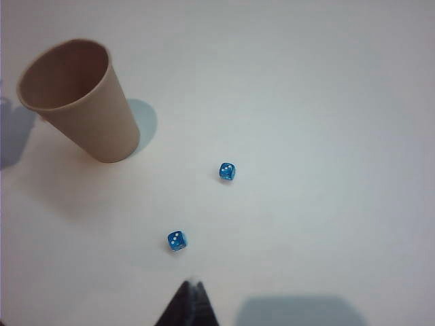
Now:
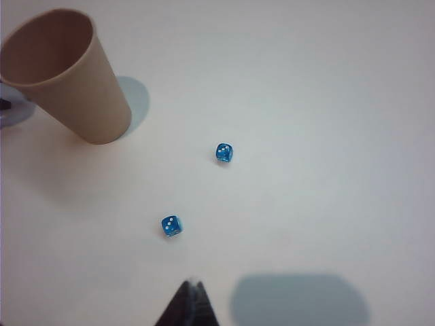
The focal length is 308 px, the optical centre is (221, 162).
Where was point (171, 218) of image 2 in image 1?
[177, 233]
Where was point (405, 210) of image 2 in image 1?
[398, 228]
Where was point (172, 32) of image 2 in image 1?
[179, 59]
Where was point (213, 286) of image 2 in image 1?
[216, 300]
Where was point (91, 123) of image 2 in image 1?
[103, 144]
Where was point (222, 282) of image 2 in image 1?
[224, 296]
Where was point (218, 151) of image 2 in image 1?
[221, 170]
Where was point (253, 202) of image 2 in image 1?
[254, 219]
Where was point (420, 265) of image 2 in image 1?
[412, 281]
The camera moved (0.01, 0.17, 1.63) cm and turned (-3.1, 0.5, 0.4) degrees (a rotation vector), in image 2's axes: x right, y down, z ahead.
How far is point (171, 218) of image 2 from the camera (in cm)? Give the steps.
In image 1: (177, 233)
Lens distortion: small
Without the rotation = (177, 233) rotated by (3.1, -0.5, -0.4) degrees = (175, 216)
Parallax in x = 175 - 171 = 4 px, too small to triangulate
Depth ~ 23.4 cm
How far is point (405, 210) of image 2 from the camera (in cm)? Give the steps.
In image 1: (398, 228)
Lens distortion: small
Without the rotation = (398, 228) rotated by (3.1, -0.5, -0.4) degrees = (393, 209)
Parallax in x = 393 - 405 = -12 px
Pixels from centre = 393 - 221 = 172 px
Depth = (focal length * move right - pixels from centre * move ahead) / parallax = (308 * 0.01 - 172 * 1.63) / (-12) = (3.08 - 280.36) / (-12) = -277.28 / (-12) = 23.1 cm
